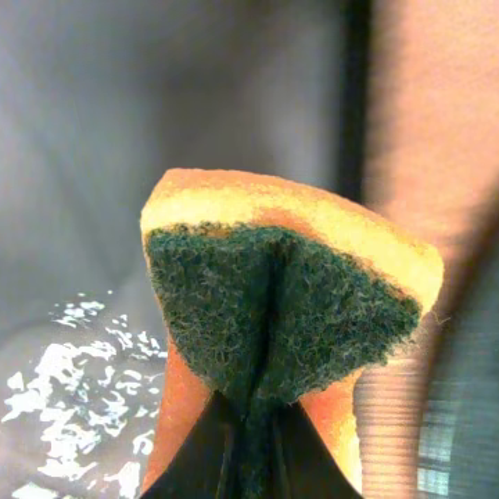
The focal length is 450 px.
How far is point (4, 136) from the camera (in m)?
0.19
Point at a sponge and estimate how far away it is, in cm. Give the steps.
Pixel: (295, 284)
Edges: (169, 334), (409, 334)
Span in pixels = 409 - 169 = 240 px
Actual span ≈ 4.2 cm
Depth = focal length · actual span / span in pixels = 450 · 4.2 / 240 = 7.9 cm
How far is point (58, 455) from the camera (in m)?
0.20
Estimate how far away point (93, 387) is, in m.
0.20
